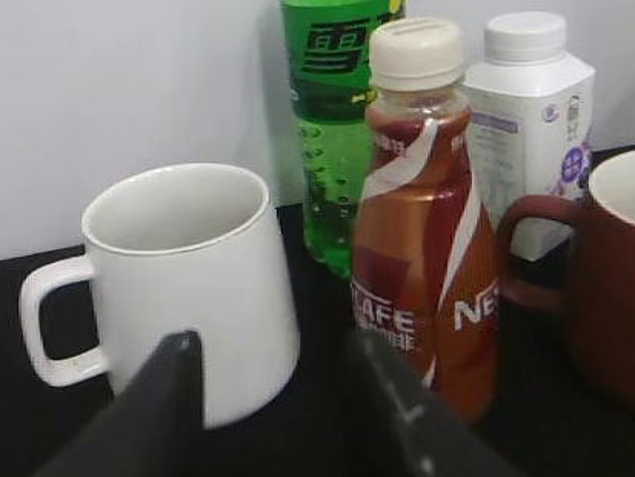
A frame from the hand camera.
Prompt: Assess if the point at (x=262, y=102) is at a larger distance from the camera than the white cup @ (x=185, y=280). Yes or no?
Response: yes

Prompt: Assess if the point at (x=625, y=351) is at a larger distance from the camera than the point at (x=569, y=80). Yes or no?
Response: no

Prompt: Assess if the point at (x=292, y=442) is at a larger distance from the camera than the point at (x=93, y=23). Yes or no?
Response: no

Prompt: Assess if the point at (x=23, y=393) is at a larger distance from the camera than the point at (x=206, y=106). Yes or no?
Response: no

